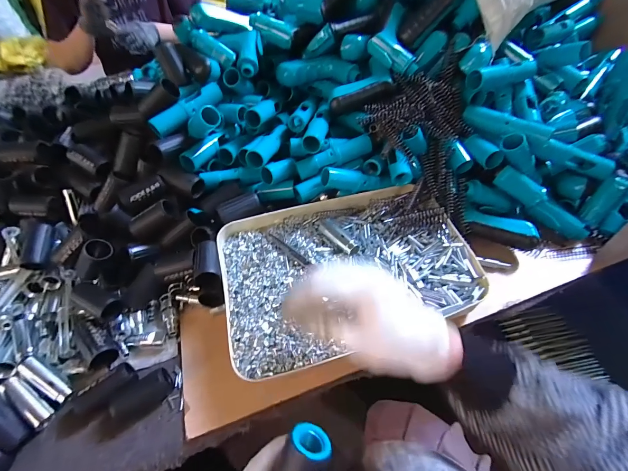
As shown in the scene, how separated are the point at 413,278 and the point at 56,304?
51.2 cm

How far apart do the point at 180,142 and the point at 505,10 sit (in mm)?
528

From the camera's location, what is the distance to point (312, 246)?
1.457 feet

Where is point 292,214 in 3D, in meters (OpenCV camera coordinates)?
(-0.033, -0.032, 0.466)

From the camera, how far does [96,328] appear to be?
0.393m

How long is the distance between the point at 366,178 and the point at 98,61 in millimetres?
1352

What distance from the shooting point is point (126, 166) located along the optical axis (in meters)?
0.462

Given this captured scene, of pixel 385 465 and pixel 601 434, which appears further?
pixel 385 465

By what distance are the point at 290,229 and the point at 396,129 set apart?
8.42 inches

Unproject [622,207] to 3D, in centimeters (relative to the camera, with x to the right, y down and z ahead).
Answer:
(46.3, -4.2, 46.0)

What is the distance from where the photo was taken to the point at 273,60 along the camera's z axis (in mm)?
546

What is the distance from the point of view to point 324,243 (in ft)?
1.508

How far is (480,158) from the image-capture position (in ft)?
1.470

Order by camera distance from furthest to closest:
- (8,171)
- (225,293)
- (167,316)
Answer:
1. (8,171)
2. (167,316)
3. (225,293)

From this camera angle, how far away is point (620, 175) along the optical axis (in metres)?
0.442

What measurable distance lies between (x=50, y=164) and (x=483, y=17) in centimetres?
71.1

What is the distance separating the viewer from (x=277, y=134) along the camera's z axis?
0.499 m

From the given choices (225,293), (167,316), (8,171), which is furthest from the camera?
(8,171)

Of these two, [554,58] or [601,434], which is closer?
[601,434]

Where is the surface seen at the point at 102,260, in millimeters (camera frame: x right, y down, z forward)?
(-288, 34, 417)

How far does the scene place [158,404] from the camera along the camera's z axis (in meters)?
0.368

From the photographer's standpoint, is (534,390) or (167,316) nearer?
(534,390)

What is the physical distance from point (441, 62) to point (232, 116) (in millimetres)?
354
